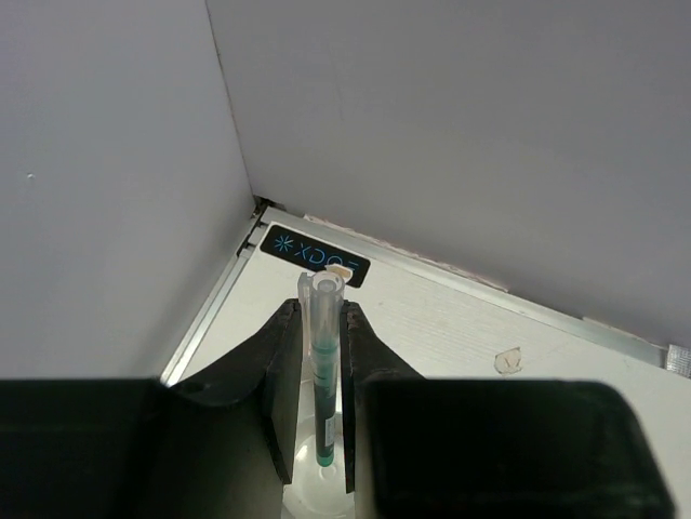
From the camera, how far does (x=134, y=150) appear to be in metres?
0.274

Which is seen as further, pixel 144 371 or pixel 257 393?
pixel 144 371

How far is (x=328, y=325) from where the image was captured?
14.3 centimetres

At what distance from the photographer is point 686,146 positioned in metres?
0.249

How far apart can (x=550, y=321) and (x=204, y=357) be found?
33.4cm

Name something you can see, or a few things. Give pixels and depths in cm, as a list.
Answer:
- teal pen [323, 378]: 15.9 cm

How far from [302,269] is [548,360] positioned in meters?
0.248

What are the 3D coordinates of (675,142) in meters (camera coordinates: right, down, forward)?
(0.192, -0.068, 0.249)

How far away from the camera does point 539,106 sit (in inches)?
10.35

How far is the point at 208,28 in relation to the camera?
0.991 ft

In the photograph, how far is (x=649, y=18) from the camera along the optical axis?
0.204 metres

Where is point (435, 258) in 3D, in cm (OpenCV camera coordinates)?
(9.4, -0.1, 44.9)

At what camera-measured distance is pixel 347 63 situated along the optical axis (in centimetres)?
28.9

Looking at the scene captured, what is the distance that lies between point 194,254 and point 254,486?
35.8cm

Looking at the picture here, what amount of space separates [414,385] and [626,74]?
0.266m

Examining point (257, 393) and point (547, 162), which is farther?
point (547, 162)

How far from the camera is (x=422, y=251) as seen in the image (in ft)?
1.471

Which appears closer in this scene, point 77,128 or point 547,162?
point 77,128
